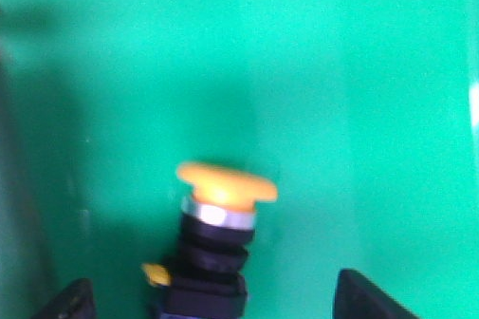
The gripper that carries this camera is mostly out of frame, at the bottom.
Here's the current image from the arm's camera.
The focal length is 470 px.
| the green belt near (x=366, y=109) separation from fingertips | 14 centimetres |
